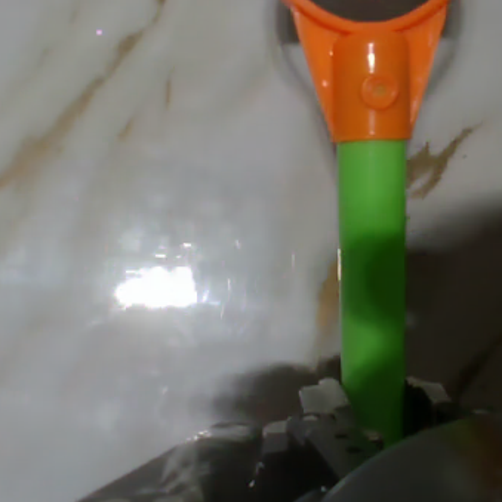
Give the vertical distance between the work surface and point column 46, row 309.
Approximately 0.0 inches.

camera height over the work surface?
Approximately 11.6 inches.

